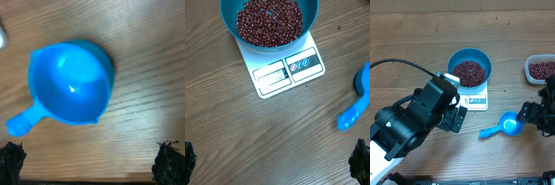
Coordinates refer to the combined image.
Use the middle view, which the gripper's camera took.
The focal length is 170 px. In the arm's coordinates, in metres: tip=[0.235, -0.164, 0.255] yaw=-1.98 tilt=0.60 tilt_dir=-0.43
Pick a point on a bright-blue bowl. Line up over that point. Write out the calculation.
Bright-blue bowl: at (229, 28)
Where the gripper would land: (274, 126)
Error right in the image ≈ -0.075 m
Error up in the image ≈ 0.164 m
Image right, in the arm's axes = (cos(yaw), sin(yaw)) = (cos(-1.98), sin(-1.98)) = (-0.398, -0.917)
Image up, in the arm's axes = (-sin(yaw), cos(yaw)) = (0.917, -0.398)
Move = error right × image right + error up × image up = -0.075 × (-0.398, -0.917) + 0.164 × (0.917, -0.398) = (0.180, 0.004) m
Target = tip + move = (0.235, -0.164) + (0.180, 0.004) = (0.415, -0.160) m
Distance to move = √(0.180² + 0.004²) = 0.180 m
Already lined up (within 0.02 m)? 0.180 ≥ 0.02, so no
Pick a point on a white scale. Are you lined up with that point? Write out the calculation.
White scale: at (286, 72)
Where the gripper would land: (274, 126)
Error right in the image ≈ 0.025 m
Error up in the image ≈ 0.114 m
Image right, in the arm's axes = (cos(yaw), sin(yaw)) = (cos(-1.98), sin(-1.98)) = (-0.398, -0.917)
Image up, in the arm's axes = (-sin(yaw), cos(yaw)) = (0.917, -0.398)
Move = error right × image right + error up × image up = 0.025 × (-0.398, -0.917) + 0.114 × (0.917, -0.398) = (0.095, -0.068) m
Target = tip + move = (0.235, -0.164) + (0.095, -0.068) = (0.330, -0.232) m
Distance to move = √(0.095² + (-0.068)²) = 0.117 m
Lined up (within 0.02 m)? 0.117 ≥ 0.02, so no
